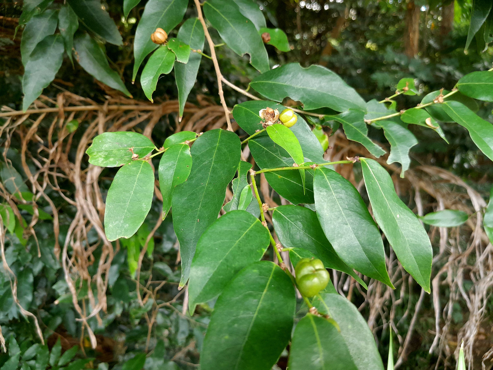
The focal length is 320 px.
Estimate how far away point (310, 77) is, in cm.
20.7
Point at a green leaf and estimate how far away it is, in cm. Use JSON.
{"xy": [203, 191], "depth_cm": 14.7}
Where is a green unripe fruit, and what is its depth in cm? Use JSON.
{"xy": [311, 276], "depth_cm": 11.2}
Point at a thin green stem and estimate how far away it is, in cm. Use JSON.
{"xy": [300, 167], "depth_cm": 14.4}
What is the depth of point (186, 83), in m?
0.21
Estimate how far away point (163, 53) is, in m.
0.19
